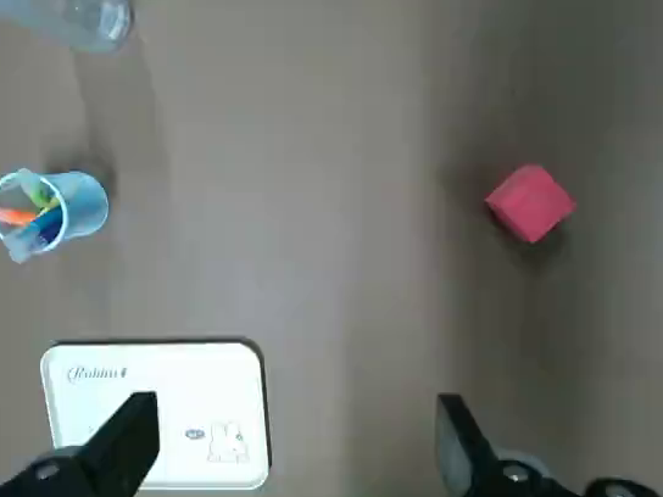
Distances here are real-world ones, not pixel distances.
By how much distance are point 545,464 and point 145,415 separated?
0.668 metres

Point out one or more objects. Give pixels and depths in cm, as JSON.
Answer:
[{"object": "red foam block", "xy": [529, 202], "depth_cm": 52.0}]

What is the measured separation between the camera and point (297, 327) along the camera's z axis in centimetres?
62.7

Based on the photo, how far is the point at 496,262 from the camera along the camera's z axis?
59.9cm

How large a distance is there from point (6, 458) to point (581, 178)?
0.884 m

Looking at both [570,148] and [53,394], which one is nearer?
[570,148]

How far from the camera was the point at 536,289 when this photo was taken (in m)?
0.603

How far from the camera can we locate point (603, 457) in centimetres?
64.1

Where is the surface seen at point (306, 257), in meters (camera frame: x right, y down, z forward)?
(-0.032, 0.012, 0.609)

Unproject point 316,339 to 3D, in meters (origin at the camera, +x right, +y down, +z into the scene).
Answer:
(-0.021, 0.121, 0.629)

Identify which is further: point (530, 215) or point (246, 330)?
point (246, 330)

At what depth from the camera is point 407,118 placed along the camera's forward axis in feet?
1.873

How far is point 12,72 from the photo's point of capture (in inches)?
22.85

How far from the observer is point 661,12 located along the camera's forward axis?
536 mm

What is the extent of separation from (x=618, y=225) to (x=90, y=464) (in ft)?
2.077

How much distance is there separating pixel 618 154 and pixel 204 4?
52.6 cm

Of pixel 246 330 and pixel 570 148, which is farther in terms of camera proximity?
pixel 246 330

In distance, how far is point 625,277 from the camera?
0.594 meters
